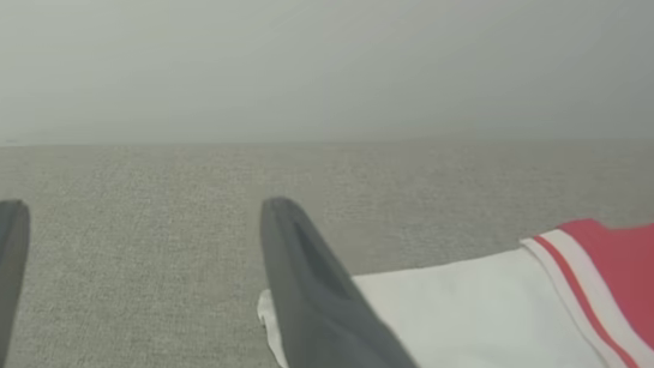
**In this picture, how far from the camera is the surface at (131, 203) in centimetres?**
Approx. 32.9 cm.

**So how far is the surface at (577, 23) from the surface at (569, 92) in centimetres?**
Approx. 6.4 cm.

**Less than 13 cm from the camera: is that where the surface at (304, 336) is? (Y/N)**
Y.

